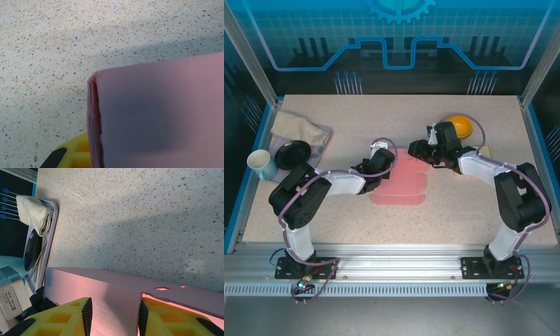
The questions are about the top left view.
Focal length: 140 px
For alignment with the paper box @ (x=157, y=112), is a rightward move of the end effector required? Yes.
